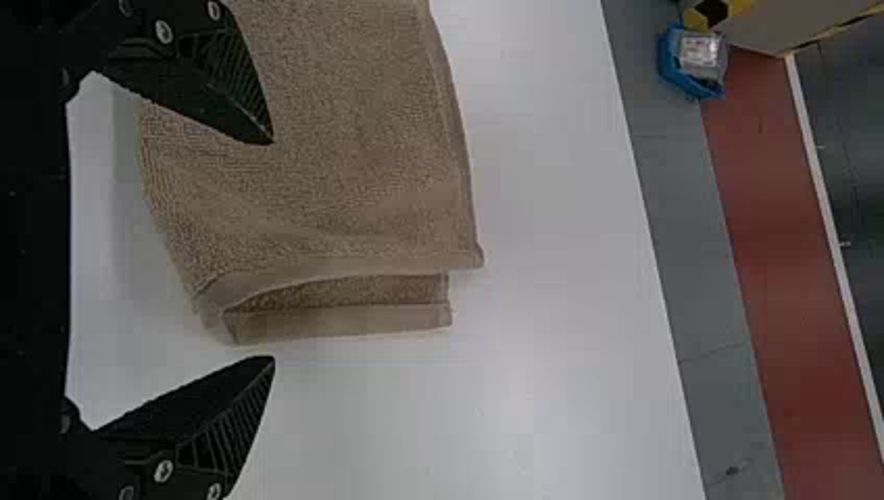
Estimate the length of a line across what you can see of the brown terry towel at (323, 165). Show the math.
Actual span ≈ 18.1 cm
Edge pixels: (143, 180), (465, 154)
Apparent span = √((465 - 143)² + (180 - 154)²) = 323 px
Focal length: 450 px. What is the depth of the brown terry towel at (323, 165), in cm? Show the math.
Depth = focal length × actual span / apparent span = 450 × 18.1 / 323 = 25.2 cm
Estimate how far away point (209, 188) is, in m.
0.226
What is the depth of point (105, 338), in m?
0.199
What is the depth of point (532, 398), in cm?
29.6
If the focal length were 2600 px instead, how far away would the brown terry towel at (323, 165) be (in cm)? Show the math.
Depth = focal length × actual span / apparent span = 2600 × 18.1 / 323 = 145.7 cm
